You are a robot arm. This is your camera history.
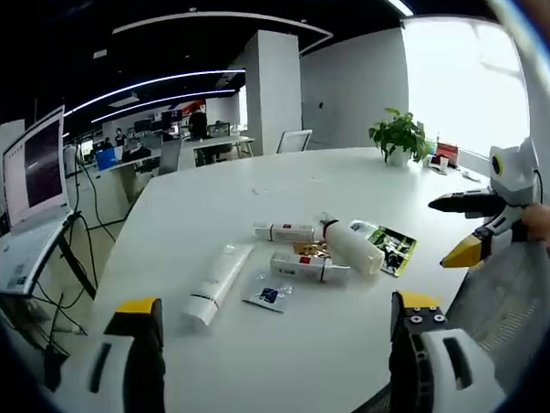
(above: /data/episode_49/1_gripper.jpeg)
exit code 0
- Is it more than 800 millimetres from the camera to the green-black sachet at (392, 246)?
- No.
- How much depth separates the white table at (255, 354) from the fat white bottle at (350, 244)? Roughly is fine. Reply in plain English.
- The gap is 130 millimetres.
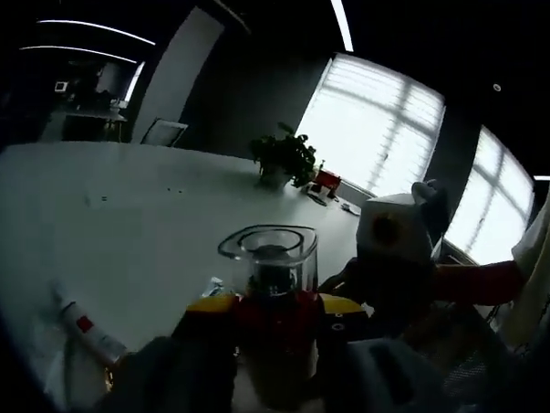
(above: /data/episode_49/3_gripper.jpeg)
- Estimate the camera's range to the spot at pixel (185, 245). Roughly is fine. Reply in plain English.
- 309 millimetres or so.
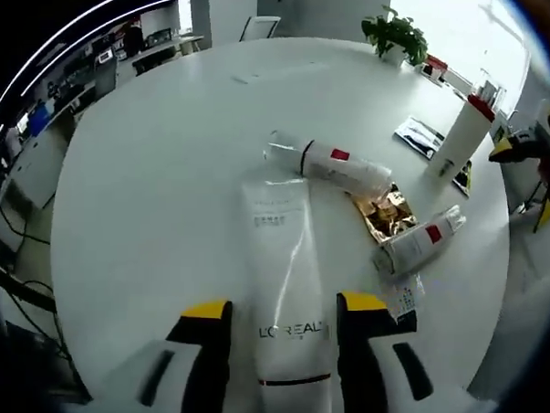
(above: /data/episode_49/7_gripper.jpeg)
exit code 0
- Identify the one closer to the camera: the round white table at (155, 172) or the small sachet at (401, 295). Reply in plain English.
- The small sachet is closer to the camera.
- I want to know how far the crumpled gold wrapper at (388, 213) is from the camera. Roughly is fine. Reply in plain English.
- I'd estimate 157 millimetres.
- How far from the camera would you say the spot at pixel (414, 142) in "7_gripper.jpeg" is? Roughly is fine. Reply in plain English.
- 224 millimetres, roughly.
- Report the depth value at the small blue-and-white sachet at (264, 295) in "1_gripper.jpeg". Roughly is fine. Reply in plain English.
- It's about 255 millimetres away.
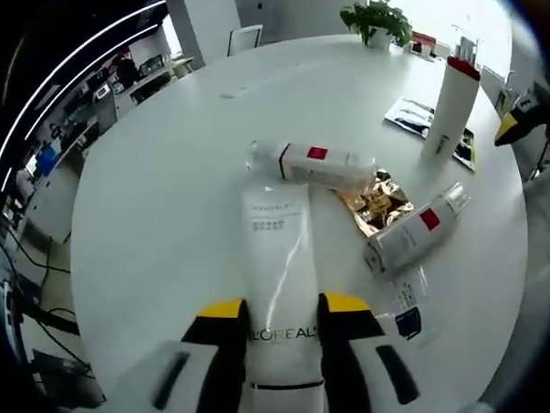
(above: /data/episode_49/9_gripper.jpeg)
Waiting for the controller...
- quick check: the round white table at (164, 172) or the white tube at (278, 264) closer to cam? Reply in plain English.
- The white tube sits closer.
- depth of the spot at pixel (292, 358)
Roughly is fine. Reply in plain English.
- Maybe 97 millimetres.
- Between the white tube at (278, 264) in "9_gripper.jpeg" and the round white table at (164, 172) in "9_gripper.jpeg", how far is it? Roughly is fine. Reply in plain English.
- It comes to 217 millimetres.
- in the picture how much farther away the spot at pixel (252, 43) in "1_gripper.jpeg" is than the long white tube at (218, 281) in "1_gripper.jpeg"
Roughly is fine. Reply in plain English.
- The spot at pixel (252, 43) in "1_gripper.jpeg" is farther by 2070 millimetres.
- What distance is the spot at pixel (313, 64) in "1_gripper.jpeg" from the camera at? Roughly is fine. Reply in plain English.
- Estimated at 3066 millimetres.
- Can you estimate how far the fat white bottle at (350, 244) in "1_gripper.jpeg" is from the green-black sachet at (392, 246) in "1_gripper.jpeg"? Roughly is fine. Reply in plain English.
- ~108 millimetres
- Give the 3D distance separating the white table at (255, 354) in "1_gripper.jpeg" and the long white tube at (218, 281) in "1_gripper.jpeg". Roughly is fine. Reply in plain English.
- The distance is about 115 millimetres.
